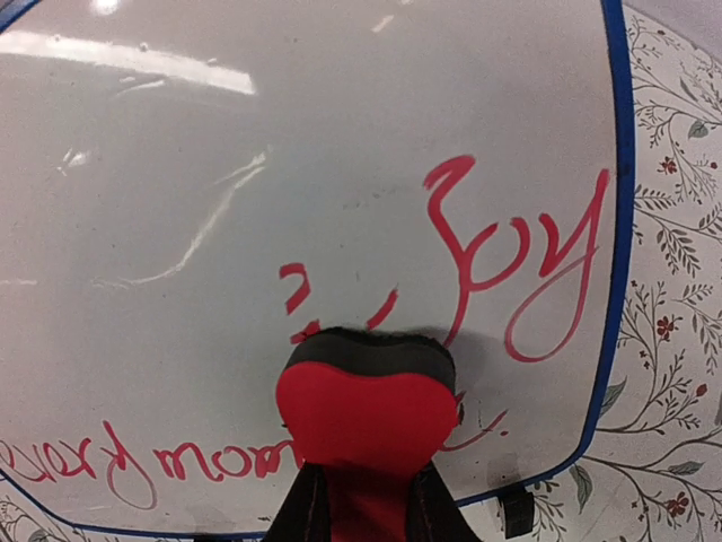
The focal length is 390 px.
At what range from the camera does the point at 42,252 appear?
0.07m

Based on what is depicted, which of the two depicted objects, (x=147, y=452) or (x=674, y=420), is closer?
(x=147, y=452)

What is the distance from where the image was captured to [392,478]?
7.8cm

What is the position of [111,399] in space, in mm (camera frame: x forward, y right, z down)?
(99, -79, 41)

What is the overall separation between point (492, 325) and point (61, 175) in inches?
4.37

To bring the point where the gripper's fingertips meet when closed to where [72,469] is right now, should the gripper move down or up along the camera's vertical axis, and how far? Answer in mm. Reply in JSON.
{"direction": "down", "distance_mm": 34}

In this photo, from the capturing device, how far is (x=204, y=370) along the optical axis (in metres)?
0.10

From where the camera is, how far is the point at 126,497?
0.418 feet

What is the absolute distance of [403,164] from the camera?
0.242ft

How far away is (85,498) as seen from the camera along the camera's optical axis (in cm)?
13.0

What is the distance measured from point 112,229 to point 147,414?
0.206 feet

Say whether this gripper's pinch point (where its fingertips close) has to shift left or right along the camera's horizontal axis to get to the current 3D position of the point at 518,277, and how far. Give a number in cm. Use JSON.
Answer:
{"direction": "right", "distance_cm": 3.6}

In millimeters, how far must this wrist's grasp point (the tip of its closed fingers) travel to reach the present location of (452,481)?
60

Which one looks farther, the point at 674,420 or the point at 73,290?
the point at 674,420

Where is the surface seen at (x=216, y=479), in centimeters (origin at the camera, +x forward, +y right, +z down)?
(12.0, -5.4, 7.7)

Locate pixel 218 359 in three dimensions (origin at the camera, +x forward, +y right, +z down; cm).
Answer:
(9.3, -3.7, 2.3)

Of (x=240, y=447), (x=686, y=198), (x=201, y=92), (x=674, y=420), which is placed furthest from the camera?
(x=686, y=198)

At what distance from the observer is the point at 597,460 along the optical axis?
15.6cm

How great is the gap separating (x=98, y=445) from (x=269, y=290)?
10.2cm

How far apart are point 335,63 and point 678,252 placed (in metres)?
0.23

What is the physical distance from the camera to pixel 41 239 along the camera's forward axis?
0.07 meters

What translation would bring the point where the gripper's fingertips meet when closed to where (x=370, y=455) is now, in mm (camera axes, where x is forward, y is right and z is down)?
(-16, 0, -12)

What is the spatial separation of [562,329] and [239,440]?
0.10 metres

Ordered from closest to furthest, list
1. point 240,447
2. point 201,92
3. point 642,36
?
point 201,92 → point 240,447 → point 642,36

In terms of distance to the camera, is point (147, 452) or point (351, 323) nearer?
point (351, 323)

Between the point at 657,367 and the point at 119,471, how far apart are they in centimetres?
26.5

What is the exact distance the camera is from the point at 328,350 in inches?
3.16
